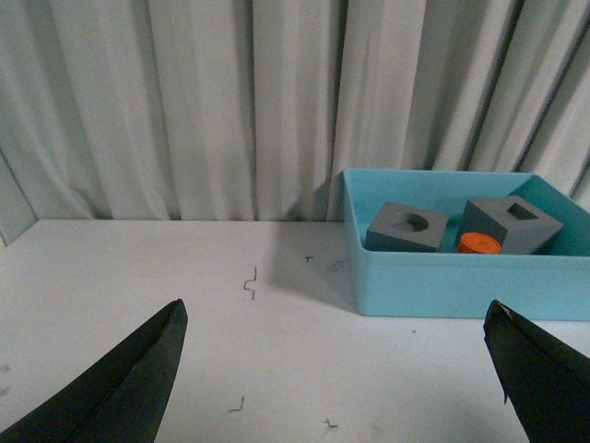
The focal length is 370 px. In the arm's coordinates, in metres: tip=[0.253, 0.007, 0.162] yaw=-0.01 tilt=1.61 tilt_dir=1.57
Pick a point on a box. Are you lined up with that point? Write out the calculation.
Box: at (447, 283)
Where the gripper would land if it went straight down: below the image
Offset right in the image ≈ 0.175 m
Offset up in the image ≈ 0.268 m
Image right, in the arm's axes = (cos(yaw), sin(yaw)) = (cos(-0.01), sin(-0.01)) = (1.000, -0.010)
Image up, in the arm's axes = (-sin(yaw), cos(yaw)) = (0.010, 1.000)
Move = offset right × image right + offset up × image up = 0.175 × (1.000, -0.010) + 0.268 × (0.010, 1.000) = (0.178, 0.266) m
New position = tip + move = (0.253, 0.007) + (0.178, 0.266) = (0.431, 0.273) m
Distance to move = √(0.178² + 0.266²) = 0.320 m
Lined up (within 0.02 m)? 0.320 ≥ 0.02, so no
